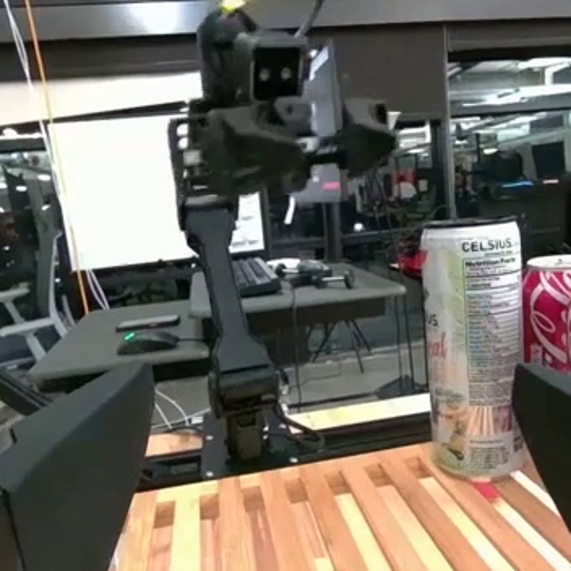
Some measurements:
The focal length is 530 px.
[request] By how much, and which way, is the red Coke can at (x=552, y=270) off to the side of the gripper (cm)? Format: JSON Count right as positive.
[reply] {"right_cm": 14.7}
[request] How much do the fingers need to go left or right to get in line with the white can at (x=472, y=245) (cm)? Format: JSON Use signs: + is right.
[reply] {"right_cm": 8.8}
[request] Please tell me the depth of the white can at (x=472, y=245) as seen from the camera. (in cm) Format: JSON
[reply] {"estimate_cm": 29.5}
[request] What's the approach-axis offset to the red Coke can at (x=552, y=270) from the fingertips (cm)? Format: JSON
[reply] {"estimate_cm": 21.4}
